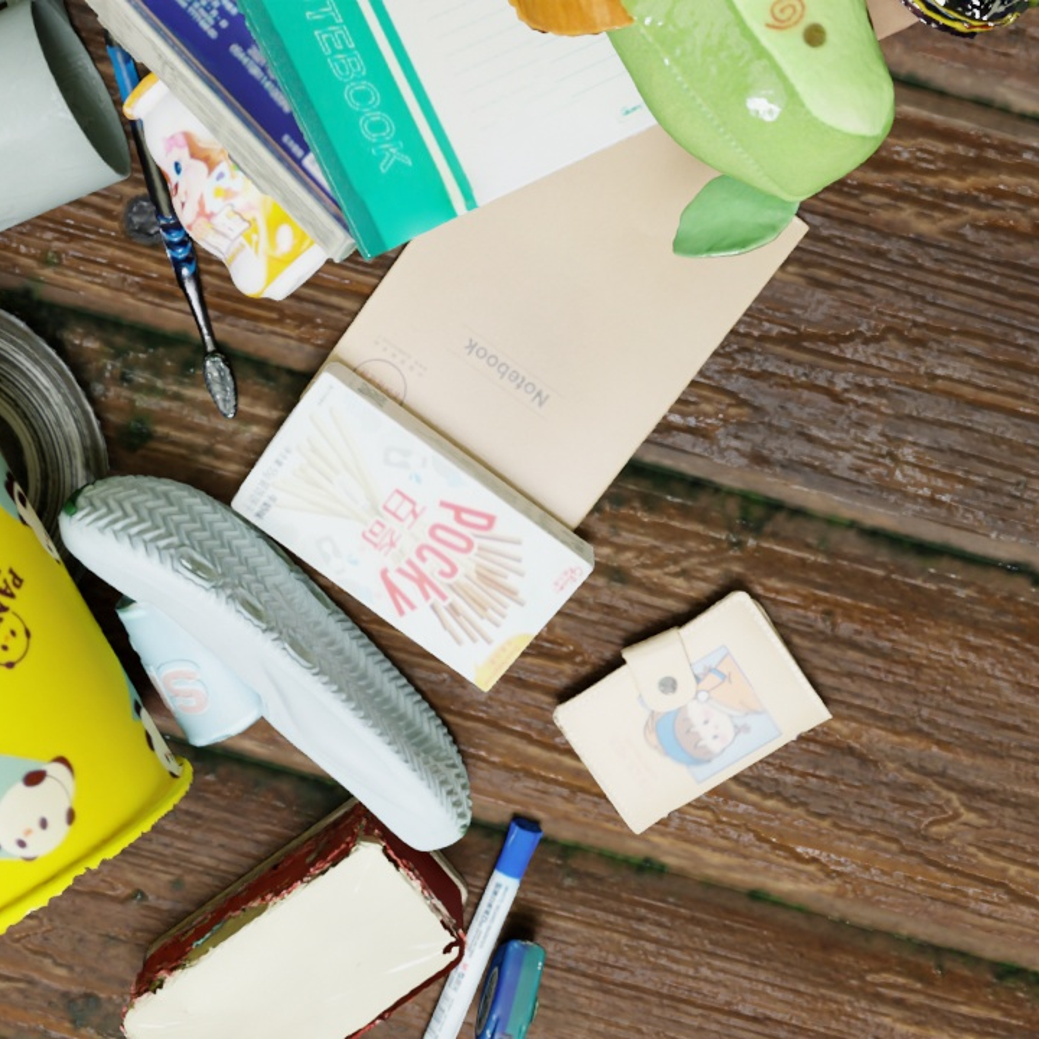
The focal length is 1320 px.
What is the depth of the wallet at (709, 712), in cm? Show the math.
Endpoints: (587, 770), (788, 649)
Physical span ≈ 11.6 cm
Apparent span = √((788 − 587)² + (770 − 649)²) = 235 px
Depth = focal length × physical span ÷ apparent span = 1320 × 11.6 ÷ 235 = 65.2 cm
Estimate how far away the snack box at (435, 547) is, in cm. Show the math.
Endpoints: (280, 428), (547, 624)
Physical span ≈ 15.8 cm
Apparent span = √((547 − 280)² + (624 − 428)²) = 331 px
Depth = focal length × physical span ÷ apparent span = 1320 × 15.8 ÷ 331 = 63.0 cm
